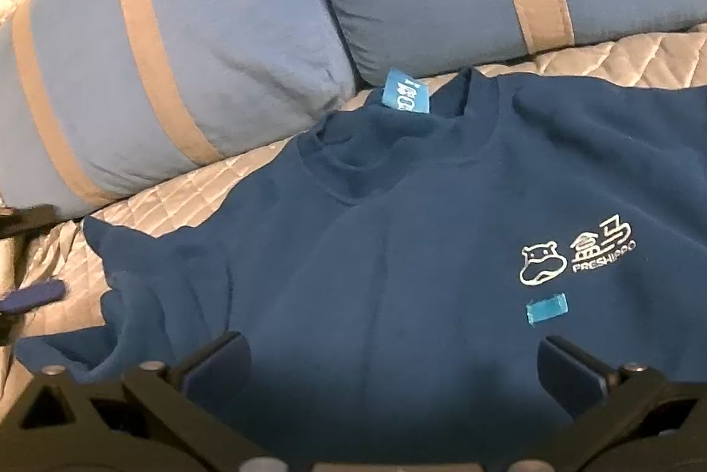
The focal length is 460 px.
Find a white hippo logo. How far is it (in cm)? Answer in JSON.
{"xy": [576, 258], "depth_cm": 21.1}
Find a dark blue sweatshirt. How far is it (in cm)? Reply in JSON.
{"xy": [430, 213], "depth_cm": 27.3}
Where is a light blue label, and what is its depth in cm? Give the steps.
Pixel: (407, 91)
Endpoints: (383, 86), (429, 99)
Apparent size = √((429 − 383)² + (99 − 86)²) = 48 px
Actual size ≈ 3.7 cm
Depth = focal length × actual size / apparent size = 460 × 3.7 / 48 = 35.5 cm
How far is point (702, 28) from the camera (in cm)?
29.4
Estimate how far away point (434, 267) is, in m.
0.24
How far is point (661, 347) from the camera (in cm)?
15.5
